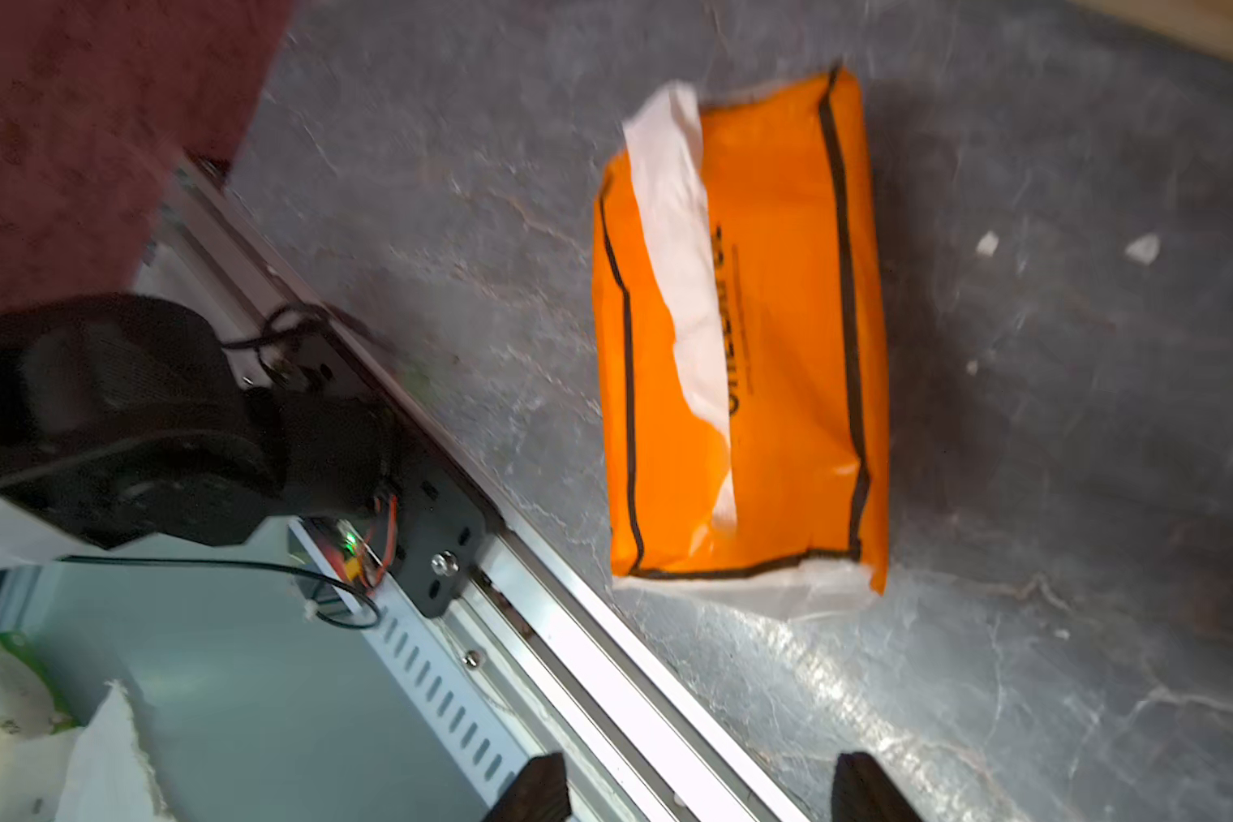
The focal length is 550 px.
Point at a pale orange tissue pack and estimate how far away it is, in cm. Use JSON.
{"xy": [736, 255], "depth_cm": 15.8}
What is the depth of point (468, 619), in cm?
30.0
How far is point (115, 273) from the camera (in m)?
0.443
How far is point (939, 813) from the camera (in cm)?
21.0
